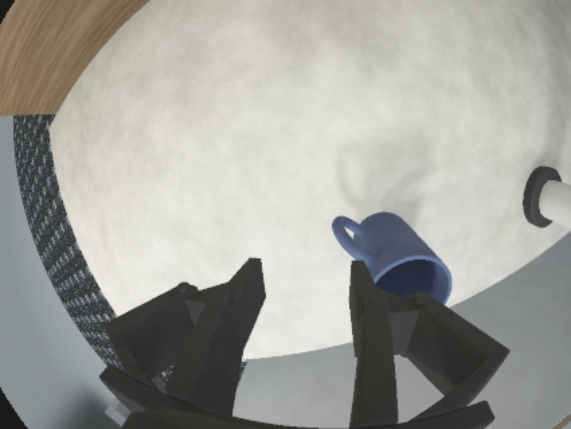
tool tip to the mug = 8 centimetres.
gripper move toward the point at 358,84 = Right by 4 centimetres; up by 13 centimetres; forward by 16 centimetres.
